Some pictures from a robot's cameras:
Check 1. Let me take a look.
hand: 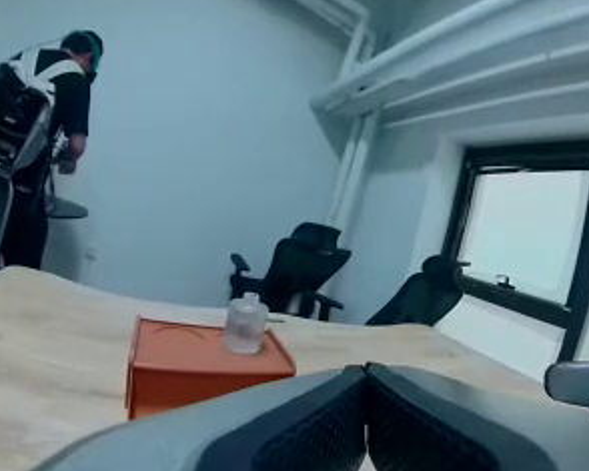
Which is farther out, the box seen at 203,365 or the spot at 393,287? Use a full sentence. When the box seen at 203,365 and the spot at 393,287 are compared by camera distance, the farther is the spot at 393,287.
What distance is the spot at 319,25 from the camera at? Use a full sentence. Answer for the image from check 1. The spot at 319,25 has a depth from the camera of 2.37 metres.
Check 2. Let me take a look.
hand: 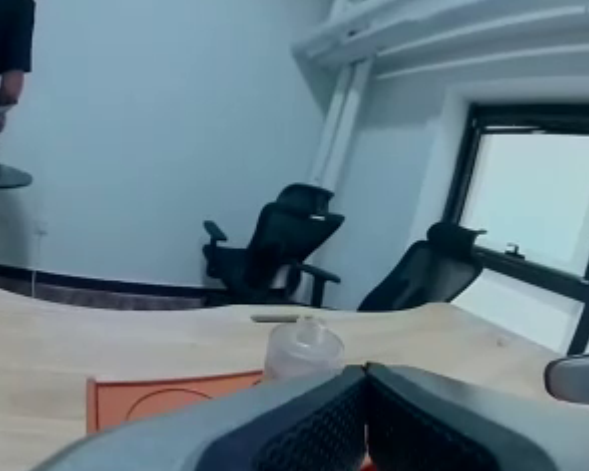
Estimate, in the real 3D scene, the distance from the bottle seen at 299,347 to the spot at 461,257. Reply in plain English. Straight-line distance, the bottle seen at 299,347 to the spot at 461,257: 1.20 metres.
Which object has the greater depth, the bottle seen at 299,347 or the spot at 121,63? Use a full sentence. Of the bottle seen at 299,347 and the spot at 121,63, the one with the larger depth is the spot at 121,63.
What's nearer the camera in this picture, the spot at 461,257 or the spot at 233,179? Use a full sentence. Of the spot at 461,257 and the spot at 233,179, nearest the camera position is the spot at 461,257.
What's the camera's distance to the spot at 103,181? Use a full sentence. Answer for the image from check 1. Measured from the camera, the spot at 103,181 is 2.03 metres away.
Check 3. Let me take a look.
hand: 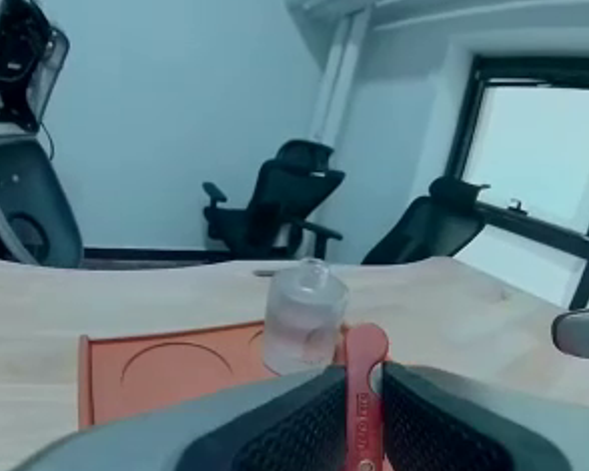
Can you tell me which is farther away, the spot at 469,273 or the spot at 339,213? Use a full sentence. When the spot at 469,273 and the spot at 339,213 are compared by camera distance, the farther is the spot at 339,213.
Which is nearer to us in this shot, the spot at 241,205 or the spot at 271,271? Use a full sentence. From the camera's viewpoint, the closer of the spot at 241,205 and the spot at 271,271 is the spot at 271,271.
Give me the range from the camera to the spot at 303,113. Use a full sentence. In camera coordinates, the spot at 303,113 has a depth of 2.20 metres.
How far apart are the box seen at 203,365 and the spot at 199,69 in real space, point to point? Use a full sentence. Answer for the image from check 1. The segment joining the box seen at 203,365 and the spot at 199,69 has a length of 2.31 metres.
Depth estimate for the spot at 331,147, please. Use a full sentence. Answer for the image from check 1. Relative to the camera, the spot at 331,147 sits at a depth of 2.59 metres.
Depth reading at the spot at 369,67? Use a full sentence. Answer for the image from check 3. Seen from the camera, the spot at 369,67 lies at a depth of 1.83 metres.
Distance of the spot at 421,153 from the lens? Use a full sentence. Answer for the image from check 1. The spot at 421,153 is at a depth of 1.82 metres.
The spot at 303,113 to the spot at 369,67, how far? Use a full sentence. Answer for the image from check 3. From the spot at 303,113 to the spot at 369,67 it is 0.61 metres.
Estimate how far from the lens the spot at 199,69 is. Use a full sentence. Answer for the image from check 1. The depth of the spot at 199,69 is 2.12 metres.
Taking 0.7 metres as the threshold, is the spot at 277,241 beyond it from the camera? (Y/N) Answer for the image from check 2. Y
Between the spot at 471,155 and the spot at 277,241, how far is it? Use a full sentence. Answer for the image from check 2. The segment joining the spot at 277,241 and the spot at 471,155 has a length of 1.23 metres.
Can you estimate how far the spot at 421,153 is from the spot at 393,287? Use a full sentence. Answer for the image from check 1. From the spot at 393,287 to the spot at 421,153 it is 0.90 metres.
